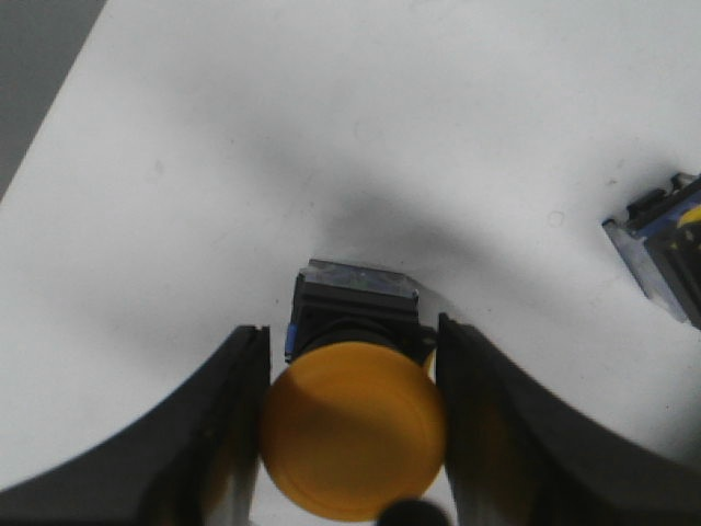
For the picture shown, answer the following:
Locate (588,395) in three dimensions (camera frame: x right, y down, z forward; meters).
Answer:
(0.084, 0.055, 0.192)

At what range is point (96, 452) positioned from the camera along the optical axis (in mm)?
72

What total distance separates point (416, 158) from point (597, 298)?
0.079 metres

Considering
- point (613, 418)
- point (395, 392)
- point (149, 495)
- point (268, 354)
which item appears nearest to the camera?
point (149, 495)

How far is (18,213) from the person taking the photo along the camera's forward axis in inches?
6.72

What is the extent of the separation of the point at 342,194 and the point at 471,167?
42 mm

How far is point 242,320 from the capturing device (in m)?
0.182

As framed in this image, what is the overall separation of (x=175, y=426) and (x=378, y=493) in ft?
0.160

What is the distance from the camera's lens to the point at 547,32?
164mm

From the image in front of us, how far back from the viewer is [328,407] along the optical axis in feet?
0.346

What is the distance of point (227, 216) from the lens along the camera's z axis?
17.3cm

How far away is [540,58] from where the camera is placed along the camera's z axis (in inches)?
6.53

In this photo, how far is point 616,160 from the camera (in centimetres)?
17.4

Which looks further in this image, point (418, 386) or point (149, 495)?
point (418, 386)

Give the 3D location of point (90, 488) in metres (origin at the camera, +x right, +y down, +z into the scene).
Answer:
(-0.030, 0.029, 0.062)

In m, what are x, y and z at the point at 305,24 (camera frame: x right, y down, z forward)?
(-0.014, -0.064, 0.161)

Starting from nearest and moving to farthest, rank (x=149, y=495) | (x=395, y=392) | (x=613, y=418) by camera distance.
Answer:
(x=149, y=495) < (x=395, y=392) < (x=613, y=418)

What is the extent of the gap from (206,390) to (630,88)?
0.505 ft

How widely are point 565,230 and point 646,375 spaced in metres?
0.062

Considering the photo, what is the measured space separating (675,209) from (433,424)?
0.098 metres

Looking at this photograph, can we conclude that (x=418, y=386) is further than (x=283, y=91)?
No

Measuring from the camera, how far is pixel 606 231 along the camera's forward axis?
17.8 centimetres

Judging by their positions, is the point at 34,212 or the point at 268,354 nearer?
the point at 268,354
